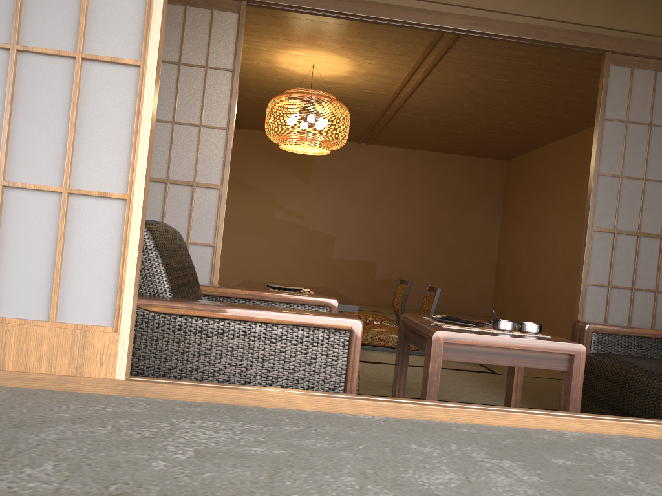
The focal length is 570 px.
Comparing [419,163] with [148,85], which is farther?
[419,163]

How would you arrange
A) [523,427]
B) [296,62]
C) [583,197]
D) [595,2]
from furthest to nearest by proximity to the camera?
[583,197] > [296,62] > [595,2] > [523,427]

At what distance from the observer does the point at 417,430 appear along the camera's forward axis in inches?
46.3

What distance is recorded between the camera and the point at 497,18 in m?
3.03

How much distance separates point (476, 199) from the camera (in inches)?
357

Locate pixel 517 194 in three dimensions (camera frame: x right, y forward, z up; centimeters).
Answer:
(278, 855, 97)

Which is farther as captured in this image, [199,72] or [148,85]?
[199,72]

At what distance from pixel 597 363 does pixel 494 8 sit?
6.19 ft

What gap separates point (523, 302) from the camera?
7.94 metres

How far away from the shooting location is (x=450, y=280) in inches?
356

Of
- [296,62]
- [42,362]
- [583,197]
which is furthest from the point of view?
[583,197]

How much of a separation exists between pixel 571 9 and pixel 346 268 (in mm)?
6109

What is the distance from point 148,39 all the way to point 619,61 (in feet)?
8.93

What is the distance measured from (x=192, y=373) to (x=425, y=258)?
24.7 ft

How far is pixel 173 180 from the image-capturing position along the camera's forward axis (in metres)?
2.85

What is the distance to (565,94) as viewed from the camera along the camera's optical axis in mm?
5550

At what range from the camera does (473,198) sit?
357 inches

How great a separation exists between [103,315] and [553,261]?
5.92 m

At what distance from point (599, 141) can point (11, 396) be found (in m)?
2.94

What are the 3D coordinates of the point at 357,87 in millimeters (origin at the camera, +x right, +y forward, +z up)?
(275, 6021, 1808)

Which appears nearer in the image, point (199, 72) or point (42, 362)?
point (42, 362)

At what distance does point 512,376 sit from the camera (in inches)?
96.1

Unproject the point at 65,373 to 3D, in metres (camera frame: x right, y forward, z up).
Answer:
(-0.56, 1.21, -0.24)
